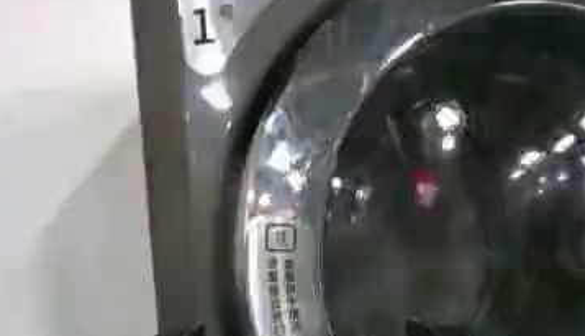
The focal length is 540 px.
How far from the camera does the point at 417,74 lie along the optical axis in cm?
47.3

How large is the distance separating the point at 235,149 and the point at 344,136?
0.296ft

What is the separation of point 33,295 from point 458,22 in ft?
2.898

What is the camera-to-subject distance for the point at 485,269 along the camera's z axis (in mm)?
511

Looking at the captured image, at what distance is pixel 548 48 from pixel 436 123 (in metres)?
0.119

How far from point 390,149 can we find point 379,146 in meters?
0.013

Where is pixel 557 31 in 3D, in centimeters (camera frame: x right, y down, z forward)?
(23.5, -12.0, 49.0)

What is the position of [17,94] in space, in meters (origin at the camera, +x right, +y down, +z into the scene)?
(-0.524, -0.140, 1.025)

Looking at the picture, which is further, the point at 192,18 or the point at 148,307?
the point at 148,307

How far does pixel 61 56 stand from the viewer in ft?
3.458

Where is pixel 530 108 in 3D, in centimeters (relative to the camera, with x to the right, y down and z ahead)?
(21.9, -5.4, 50.6)

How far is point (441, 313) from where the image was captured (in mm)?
497

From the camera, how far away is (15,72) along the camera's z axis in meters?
1.030

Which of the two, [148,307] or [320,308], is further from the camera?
[148,307]

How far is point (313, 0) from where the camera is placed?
1.488 ft

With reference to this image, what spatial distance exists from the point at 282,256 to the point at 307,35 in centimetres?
18.0

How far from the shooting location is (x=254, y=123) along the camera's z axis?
1.440 ft

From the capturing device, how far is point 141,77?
453 millimetres

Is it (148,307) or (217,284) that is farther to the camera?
(148,307)

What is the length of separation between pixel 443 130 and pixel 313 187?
0.143 m

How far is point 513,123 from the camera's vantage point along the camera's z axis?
507mm
